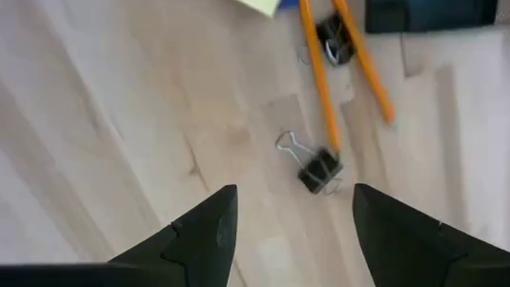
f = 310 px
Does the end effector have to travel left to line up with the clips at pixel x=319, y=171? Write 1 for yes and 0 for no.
0
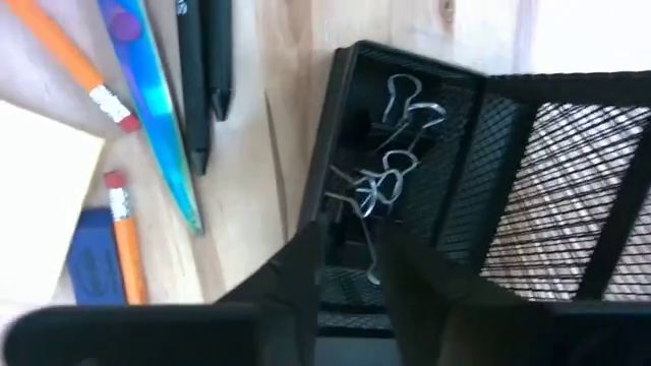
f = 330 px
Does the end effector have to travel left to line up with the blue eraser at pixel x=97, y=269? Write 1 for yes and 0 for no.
1
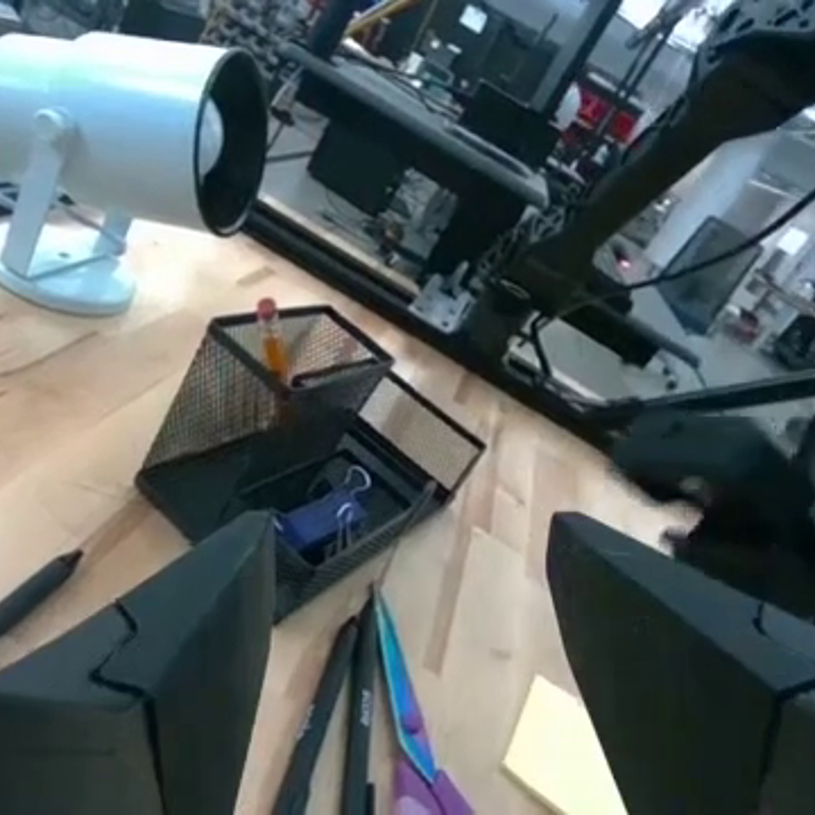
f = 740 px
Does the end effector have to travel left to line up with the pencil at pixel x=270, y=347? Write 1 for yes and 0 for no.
1
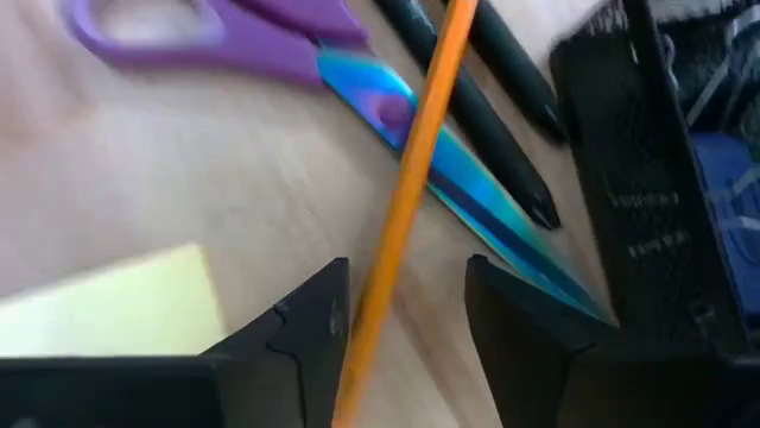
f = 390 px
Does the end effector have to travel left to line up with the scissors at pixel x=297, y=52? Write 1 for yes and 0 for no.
1
